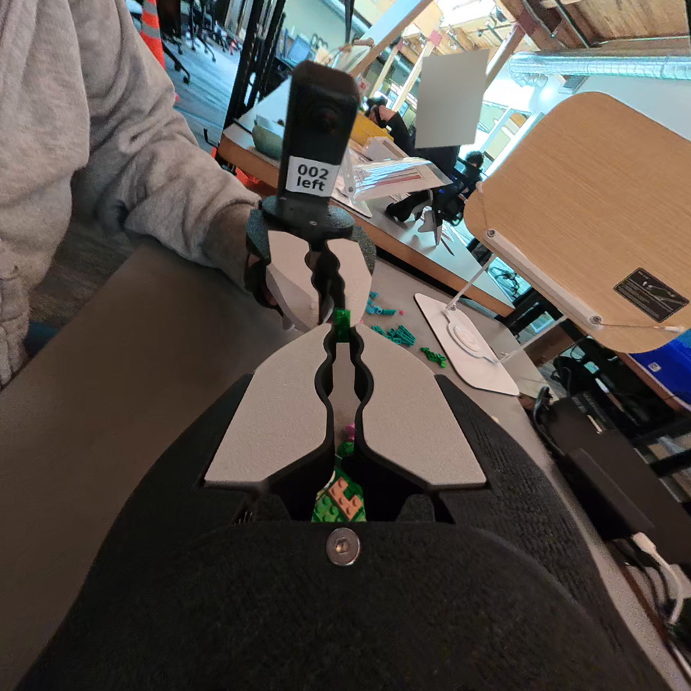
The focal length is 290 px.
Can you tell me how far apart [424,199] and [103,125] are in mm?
621

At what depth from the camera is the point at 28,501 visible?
13.7 centimetres

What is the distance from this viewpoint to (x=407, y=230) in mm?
708

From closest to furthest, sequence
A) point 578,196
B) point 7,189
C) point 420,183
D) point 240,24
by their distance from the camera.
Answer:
point 7,189, point 578,196, point 420,183, point 240,24

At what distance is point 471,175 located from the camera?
1740 millimetres

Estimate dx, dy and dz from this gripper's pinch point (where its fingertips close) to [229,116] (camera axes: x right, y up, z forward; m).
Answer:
(-0.333, 0.652, 0.690)

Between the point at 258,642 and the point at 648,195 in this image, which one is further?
the point at 648,195

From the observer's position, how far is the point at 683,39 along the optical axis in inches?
135.43

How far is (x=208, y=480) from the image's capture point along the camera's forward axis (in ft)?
0.211

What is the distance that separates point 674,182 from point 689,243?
82mm

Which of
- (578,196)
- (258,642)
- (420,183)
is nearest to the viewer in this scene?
(258,642)

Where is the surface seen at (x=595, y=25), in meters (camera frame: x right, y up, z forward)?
(3.719, 4.776, 4.320)

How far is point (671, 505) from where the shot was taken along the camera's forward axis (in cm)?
39.8

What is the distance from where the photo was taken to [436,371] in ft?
1.381

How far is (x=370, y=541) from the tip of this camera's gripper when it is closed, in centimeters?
10.3

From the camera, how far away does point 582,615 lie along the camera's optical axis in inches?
1.76

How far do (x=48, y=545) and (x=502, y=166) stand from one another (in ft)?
2.054

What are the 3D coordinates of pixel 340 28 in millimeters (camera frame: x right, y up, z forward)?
(-75, 4538, 4147)

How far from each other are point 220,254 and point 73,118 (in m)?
0.136

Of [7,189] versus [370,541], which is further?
[7,189]

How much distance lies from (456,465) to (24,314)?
0.243 metres

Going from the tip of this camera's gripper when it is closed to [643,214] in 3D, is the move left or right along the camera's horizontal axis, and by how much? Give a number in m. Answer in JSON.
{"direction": "right", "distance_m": 0.398}

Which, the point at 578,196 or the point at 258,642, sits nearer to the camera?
the point at 258,642

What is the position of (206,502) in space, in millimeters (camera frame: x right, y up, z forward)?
(-29, -33, 60)

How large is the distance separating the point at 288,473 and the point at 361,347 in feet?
0.183

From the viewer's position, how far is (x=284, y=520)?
5.6 cm

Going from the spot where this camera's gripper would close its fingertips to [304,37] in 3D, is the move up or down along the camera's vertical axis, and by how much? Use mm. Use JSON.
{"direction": "up", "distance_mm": 4226}
